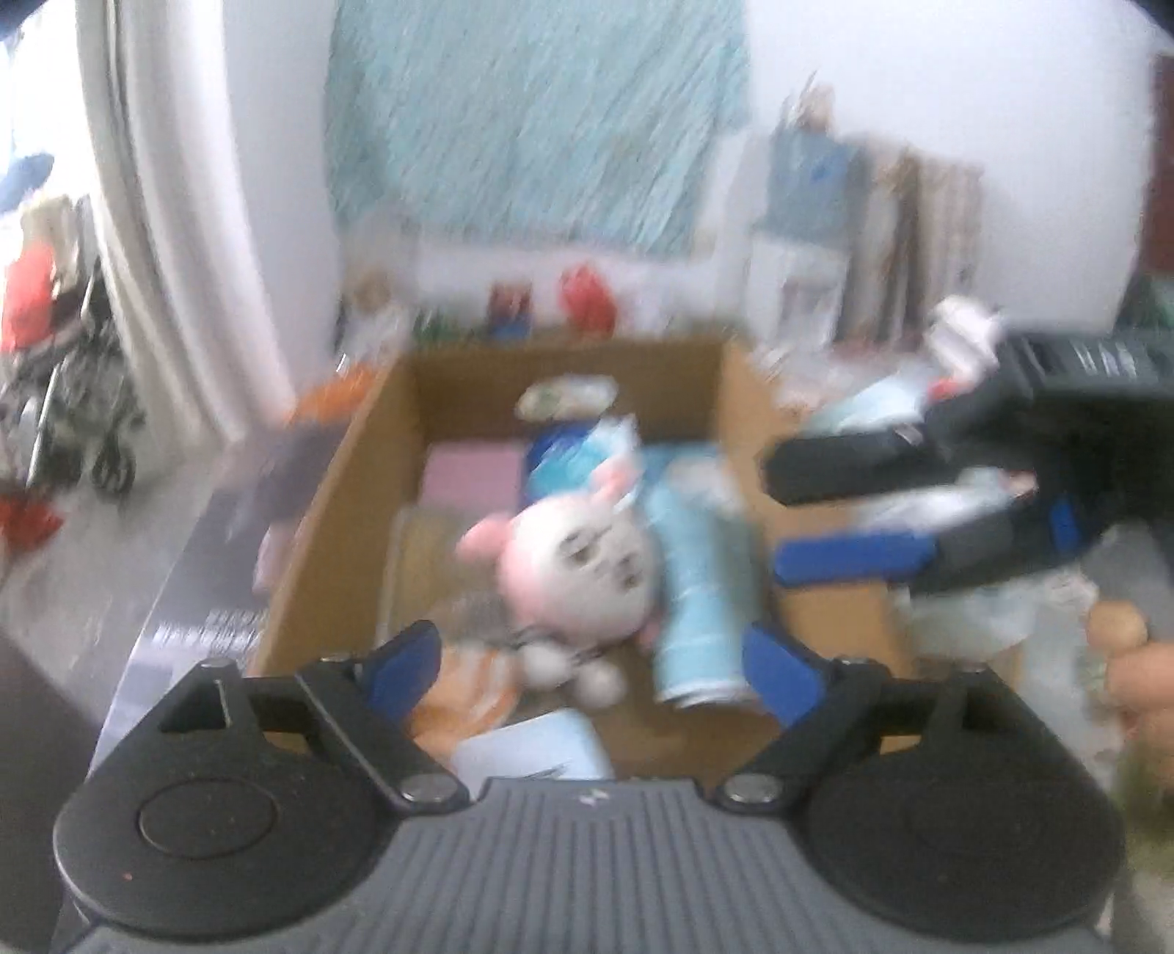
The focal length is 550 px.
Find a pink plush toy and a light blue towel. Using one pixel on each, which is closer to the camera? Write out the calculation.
Pink plush toy: at (577, 561), depth ≈ 30.1 cm
Light blue towel: at (507, 120), depth ≈ 135.7 cm
Compare the depths: 30.1 < 135.7
Answer: pink plush toy
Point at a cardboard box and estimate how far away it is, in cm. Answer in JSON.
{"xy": [690, 389], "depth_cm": 44.7}
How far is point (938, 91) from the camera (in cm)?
118.2
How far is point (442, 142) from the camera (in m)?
1.373
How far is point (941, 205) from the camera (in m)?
1.352
